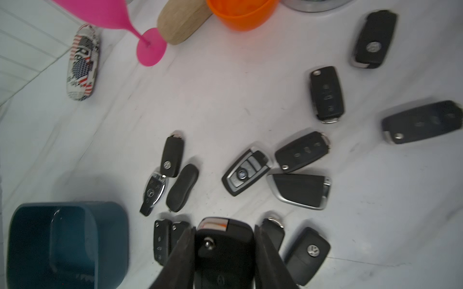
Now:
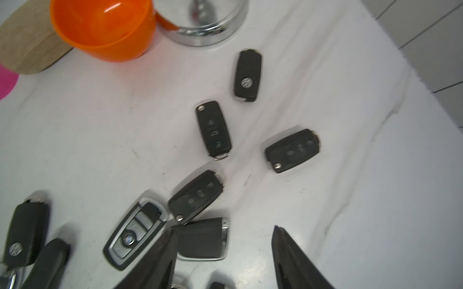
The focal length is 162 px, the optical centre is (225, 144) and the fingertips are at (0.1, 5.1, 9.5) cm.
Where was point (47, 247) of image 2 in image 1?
[184, 168]
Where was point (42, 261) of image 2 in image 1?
[183, 176]
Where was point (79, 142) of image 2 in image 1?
[205, 99]
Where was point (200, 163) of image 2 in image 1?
[306, 125]
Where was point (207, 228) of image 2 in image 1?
[309, 181]
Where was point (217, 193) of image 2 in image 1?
[323, 153]
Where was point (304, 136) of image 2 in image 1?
[443, 108]
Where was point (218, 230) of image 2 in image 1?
[320, 185]
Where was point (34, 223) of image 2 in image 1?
[177, 151]
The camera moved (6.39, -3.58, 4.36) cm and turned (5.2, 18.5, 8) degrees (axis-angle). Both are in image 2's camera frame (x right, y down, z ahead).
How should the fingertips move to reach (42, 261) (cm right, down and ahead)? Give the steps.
Match in image 1: (183, 176)
Lens distortion: small
Corrected for the turn = (183, 176) rotated by (-5.2, -18.5, -8) degrees = (125, 209)
Parallax in x = 125 - 42 = 83 px
Pixels from centre = 125 - 225 = -100 px
Depth = (focal length * move right - pixels from centre * move ahead) / parallax = (162 * 6.39 - (-100) * 4.36) / 83 = (1035.18 - (-436)) / 83 = 1471.18 / 83 = 17.7 cm
Right of the camera ≈ -20.0 cm
Down from the camera ≈ 11.9 cm
From the fingertips = (right, down, depth) - fingertips = (-20.0, 11.9, 17.7) - (0.1, 5.1, 9.5) = (-20.1, 6.8, 8.2) cm
Would the fingertips close on that exact spot? no
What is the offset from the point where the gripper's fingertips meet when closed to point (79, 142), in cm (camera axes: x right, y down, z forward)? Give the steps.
Match in image 1: (205, 99)
Lens distortion: small
Corrected for the turn = (205, 99) rotated by (-5.2, -18.5, -8) degrees = (143, 118)
Parallax in x = 143 - 79 = 64 px
Pixels from centre = 143 - 225 = -82 px
Depth = (focal length * move right - pixels from centre * move ahead) / parallax = (162 * 6.39 - (-82) * 4.36) / 64 = (1035.18 - (-357.52)) / 64 = 1392.7 / 64 = 21.8 cm
Right of the camera ≈ -19.5 cm
Down from the camera ≈ -0.2 cm
From the fingertips = (right, down, depth) - fingertips = (-19.5, -0.2, 21.8) - (0.1, 5.1, 9.5) = (-19.6, -5.3, 12.3) cm
Would the fingertips close on that exact spot? no
